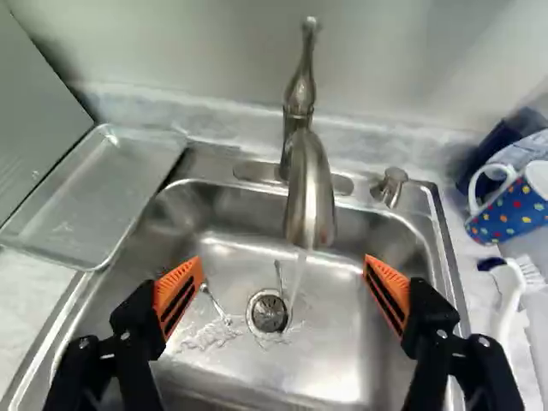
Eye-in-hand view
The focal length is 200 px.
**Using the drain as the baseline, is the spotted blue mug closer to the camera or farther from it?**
closer

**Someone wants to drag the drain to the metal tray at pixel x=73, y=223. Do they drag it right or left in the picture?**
left

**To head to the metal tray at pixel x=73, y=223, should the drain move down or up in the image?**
up

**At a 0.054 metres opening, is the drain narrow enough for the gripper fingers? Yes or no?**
no

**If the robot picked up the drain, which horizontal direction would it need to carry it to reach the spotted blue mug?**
right

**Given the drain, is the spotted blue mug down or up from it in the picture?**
up

